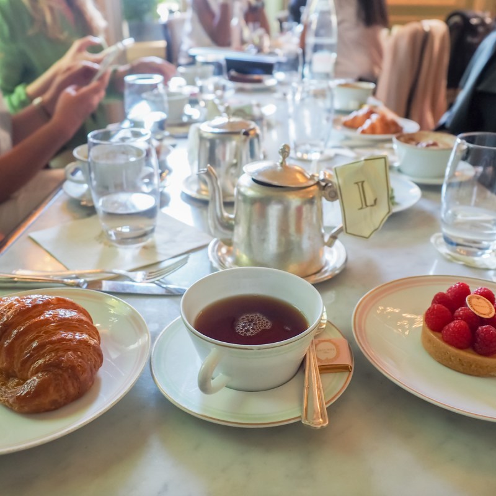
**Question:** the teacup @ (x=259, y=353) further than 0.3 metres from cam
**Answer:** yes

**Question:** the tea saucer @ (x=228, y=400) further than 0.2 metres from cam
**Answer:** yes

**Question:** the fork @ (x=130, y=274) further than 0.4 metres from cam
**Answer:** yes

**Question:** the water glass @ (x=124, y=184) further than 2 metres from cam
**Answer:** no

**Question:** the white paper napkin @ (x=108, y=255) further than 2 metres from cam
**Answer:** no

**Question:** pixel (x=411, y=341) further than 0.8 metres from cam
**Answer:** no

